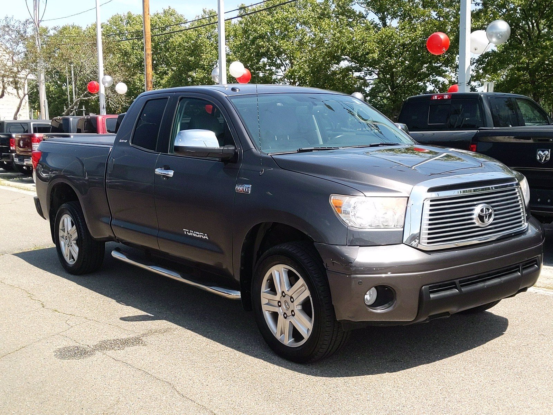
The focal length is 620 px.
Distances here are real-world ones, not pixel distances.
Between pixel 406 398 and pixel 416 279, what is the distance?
27.8 inches

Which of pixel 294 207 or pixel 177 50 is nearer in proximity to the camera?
pixel 294 207

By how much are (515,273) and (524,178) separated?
0.87 meters

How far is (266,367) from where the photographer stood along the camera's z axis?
4254 millimetres

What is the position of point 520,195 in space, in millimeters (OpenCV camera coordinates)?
(1754, -88, 4480)

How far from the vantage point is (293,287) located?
4191mm

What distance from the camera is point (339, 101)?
5566mm

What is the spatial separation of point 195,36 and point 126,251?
57.1 metres

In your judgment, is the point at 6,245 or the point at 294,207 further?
the point at 6,245

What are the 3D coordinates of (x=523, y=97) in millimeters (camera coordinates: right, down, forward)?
(4038, -1792, 10188)

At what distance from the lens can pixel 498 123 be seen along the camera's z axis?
10.1m

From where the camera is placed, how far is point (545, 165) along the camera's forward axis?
6.82 metres

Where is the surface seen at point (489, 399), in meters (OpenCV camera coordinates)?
(1.25, 1.13, 3.66)

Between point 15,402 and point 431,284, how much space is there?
2.65 m

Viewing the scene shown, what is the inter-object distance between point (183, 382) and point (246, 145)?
1.78 metres

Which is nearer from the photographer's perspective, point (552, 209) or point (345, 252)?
point (345, 252)

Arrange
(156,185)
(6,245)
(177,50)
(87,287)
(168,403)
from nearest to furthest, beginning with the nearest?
(168,403), (156,185), (87,287), (6,245), (177,50)

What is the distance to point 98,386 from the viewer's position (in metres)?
3.98

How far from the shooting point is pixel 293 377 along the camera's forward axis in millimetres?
4090

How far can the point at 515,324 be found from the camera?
502 cm

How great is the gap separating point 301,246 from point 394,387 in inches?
42.0

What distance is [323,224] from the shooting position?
12.9 ft

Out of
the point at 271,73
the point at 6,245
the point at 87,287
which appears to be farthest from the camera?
the point at 271,73
